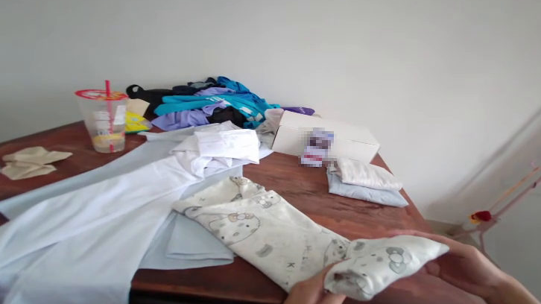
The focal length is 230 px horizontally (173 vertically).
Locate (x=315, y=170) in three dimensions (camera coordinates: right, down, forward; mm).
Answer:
(141, 76, 713)

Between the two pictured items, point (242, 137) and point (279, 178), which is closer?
point (279, 178)

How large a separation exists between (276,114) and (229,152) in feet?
1.000

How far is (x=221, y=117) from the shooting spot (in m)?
0.810

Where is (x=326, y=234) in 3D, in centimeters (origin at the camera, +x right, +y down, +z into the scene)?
(10.0, 19.3, 40.5)

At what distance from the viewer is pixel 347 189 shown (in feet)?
1.884

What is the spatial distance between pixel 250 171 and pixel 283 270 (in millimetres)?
335

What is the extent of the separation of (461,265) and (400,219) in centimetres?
25.8

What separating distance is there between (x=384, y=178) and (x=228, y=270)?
1.498ft

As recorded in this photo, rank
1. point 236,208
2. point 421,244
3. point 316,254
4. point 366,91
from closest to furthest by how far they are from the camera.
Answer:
point 421,244, point 316,254, point 236,208, point 366,91

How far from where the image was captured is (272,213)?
17.56 inches

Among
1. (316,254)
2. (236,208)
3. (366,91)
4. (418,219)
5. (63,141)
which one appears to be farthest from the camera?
(366,91)

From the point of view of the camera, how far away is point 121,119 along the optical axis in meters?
0.589

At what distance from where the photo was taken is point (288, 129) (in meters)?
0.705

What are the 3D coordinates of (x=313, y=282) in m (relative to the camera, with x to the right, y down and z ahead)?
(0.056, 0.218, 0.293)

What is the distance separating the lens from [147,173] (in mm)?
516

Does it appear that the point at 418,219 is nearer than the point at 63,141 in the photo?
Yes

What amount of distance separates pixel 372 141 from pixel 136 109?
0.746m

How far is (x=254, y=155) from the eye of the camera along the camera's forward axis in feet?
2.208

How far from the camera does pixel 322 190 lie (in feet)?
1.959

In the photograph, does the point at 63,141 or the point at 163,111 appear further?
the point at 163,111

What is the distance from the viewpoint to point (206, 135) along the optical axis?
0.644 metres

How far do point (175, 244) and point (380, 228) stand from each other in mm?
405
